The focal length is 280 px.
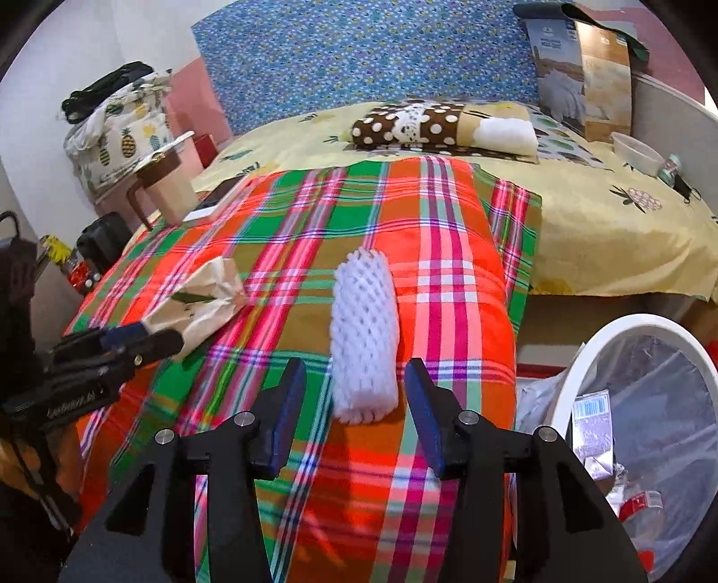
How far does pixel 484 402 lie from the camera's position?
0.13 meters

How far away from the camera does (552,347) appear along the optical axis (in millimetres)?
513

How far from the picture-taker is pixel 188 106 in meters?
1.11

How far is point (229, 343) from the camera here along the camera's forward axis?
7.96 inches

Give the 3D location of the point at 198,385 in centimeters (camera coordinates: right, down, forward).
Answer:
(-11.7, 6.7, 18.1)

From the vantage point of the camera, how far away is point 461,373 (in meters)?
0.15

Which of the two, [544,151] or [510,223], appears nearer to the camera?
[510,223]

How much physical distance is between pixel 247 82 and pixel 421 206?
1.42 meters

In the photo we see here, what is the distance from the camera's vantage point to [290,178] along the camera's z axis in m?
0.37

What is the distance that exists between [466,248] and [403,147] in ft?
1.76

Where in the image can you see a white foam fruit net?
(363, 332)

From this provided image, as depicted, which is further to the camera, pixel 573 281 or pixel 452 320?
pixel 573 281

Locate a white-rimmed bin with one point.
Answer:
[628,323]

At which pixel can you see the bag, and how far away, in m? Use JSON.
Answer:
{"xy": [202, 300], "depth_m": 0.202}

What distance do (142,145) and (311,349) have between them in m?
1.18

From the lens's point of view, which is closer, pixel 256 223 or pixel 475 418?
pixel 475 418

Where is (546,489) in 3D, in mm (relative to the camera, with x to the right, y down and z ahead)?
(48, 48, 43)

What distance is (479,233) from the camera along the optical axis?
0.23 m

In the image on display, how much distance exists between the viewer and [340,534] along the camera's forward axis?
0.327 ft

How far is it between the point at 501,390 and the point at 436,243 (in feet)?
0.42
